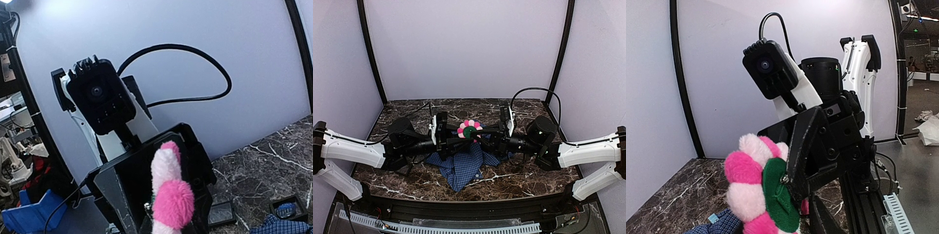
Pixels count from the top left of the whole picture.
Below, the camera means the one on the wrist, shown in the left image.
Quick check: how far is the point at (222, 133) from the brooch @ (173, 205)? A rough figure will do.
0.72 m
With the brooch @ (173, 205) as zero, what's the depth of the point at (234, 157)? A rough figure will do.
0.60 m
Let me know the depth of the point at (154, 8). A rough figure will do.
0.64 m
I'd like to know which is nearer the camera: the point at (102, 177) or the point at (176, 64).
the point at (102, 177)
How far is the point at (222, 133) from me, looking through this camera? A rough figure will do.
0.75 m
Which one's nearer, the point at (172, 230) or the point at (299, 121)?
the point at (172, 230)
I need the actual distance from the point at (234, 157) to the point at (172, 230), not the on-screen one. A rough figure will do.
0.66 m
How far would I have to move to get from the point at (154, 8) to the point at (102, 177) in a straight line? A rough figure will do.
0.62 m
